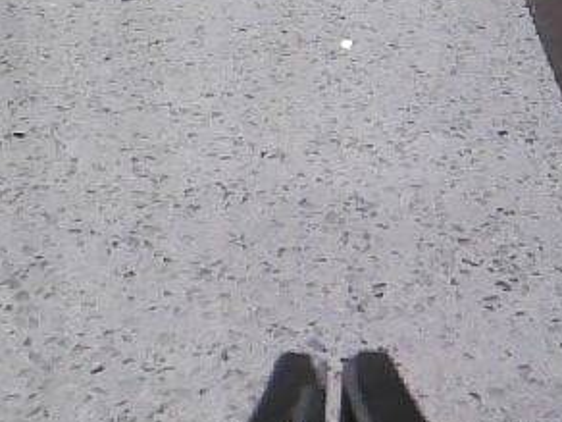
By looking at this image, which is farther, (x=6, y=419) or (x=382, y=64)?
(x=382, y=64)

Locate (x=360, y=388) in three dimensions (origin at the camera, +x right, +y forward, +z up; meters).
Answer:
(0.009, 0.102, -0.019)

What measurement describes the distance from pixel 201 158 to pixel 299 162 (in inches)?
0.99

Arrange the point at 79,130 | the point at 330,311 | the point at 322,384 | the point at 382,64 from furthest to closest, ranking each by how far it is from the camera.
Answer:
the point at 382,64 → the point at 79,130 → the point at 330,311 → the point at 322,384

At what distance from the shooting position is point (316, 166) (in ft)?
0.794

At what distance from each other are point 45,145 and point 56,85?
30 millimetres

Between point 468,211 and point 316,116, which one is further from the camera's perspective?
point 316,116

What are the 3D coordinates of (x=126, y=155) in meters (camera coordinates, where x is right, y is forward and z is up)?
(-0.039, 0.244, 0.014)

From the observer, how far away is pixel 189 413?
0.180 metres

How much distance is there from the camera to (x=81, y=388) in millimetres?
185

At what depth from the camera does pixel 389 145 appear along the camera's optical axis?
25.0cm

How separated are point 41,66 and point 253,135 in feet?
0.232

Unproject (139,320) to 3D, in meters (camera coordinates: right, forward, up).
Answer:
(-0.029, 0.198, -0.022)

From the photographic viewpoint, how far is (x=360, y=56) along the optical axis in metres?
0.289

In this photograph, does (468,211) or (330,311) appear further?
(468,211)

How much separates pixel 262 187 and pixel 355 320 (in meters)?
0.050

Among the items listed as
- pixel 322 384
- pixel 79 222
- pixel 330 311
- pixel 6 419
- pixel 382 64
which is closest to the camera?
pixel 322 384

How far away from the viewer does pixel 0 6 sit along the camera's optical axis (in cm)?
30.7

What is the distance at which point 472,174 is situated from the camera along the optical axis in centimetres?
24.0

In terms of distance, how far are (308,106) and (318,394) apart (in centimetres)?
16.7

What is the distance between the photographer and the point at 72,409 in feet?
0.593

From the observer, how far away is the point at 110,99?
0.870ft

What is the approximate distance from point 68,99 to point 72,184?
0.131 ft
